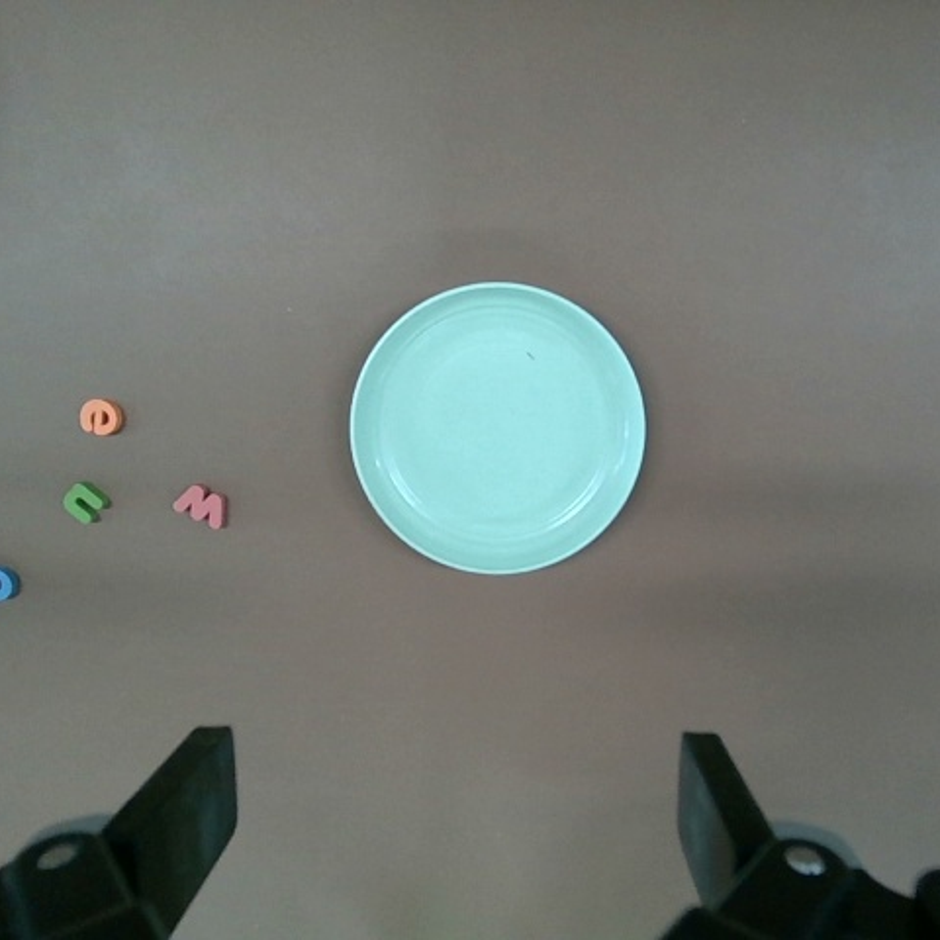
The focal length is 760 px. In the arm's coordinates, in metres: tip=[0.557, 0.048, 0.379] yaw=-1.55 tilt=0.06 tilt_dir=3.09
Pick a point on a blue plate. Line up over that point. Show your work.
Blue plate: at (498, 402)
Spot straight below the gripper: (495, 462)
Gap right in the picture ≈ 0.003 m
Gap up in the picture ≈ 0.043 m
Picture right, in the arm's axes = (cos(yaw), sin(yaw)) = (cos(-1.55), sin(-1.55)) = (0.021, -1.000)
Picture up, in the arm's axes = (-sin(yaw), cos(yaw)) = (1.000, 0.021)
Move = gap right × picture right + gap up × picture up = 0.003 × (0.021, -1.000) + 0.043 × (1.000, 0.021) = (0.043, -0.002) m
Target = tip + move = (0.557, 0.048) + (0.043, -0.002) = (0.600, 0.046) m
Distance to move = √(0.043² + (-0.002)²) = 0.043 m
Lined up before the move (within 0.02 m)? 0.043 ≥ 0.02, so no
